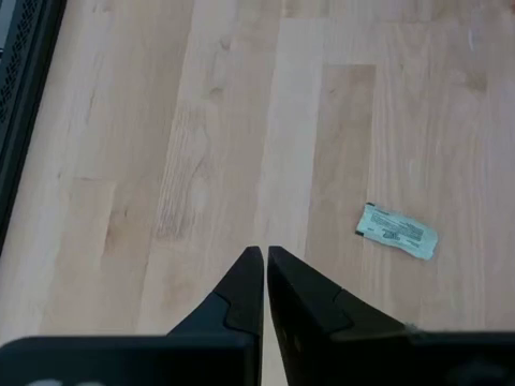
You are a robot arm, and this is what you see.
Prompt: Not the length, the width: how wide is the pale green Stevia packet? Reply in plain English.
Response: About 26 mm, judging by the image.

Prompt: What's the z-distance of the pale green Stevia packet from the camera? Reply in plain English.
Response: The depth is 287 mm.

